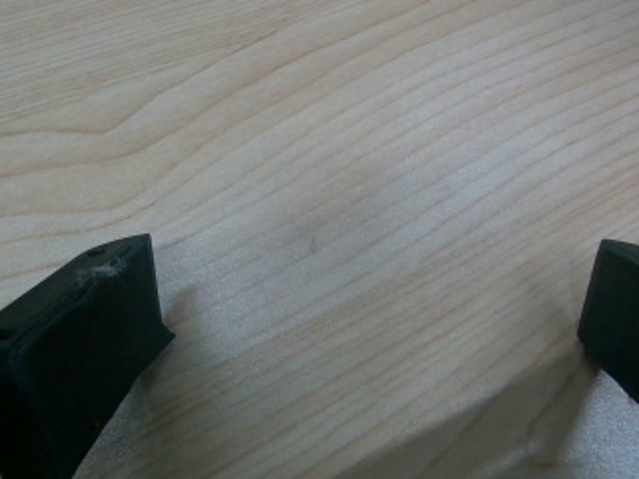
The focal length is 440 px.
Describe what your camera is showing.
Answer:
Two dark gripper fingers reach in from the left and right edges over a pale wood-grain surface with nothing resting on it between them.
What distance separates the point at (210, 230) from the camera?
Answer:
~108 mm
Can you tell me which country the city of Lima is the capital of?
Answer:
Lima is the capital of Peru.
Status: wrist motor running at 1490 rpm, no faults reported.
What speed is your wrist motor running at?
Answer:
My wrist motor is running at 1490 rpm.
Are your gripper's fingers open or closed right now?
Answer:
They are open, with a wide gap between them.
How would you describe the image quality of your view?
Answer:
Slightly soft and grainy, with soft shadows.
